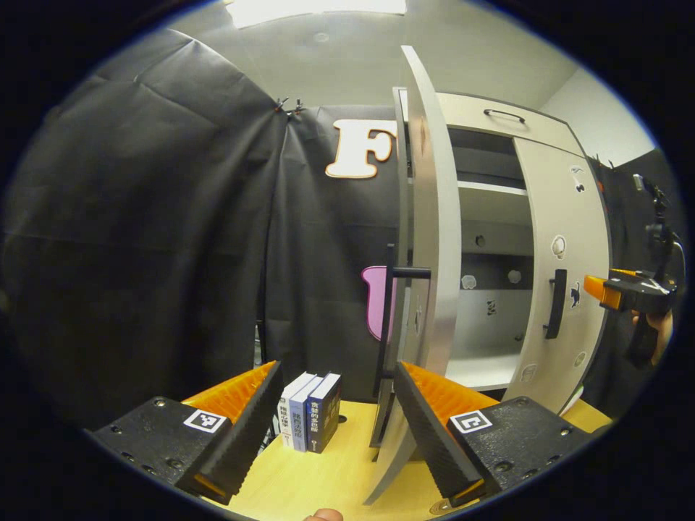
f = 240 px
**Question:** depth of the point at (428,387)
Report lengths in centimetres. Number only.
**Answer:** 10.4

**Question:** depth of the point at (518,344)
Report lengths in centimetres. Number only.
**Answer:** 54.1

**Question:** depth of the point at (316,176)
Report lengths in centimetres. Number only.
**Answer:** 74.8

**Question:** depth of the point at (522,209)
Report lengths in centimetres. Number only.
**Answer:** 44.6

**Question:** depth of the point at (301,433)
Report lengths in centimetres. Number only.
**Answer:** 45.6

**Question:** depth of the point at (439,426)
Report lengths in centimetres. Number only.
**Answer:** 6.4

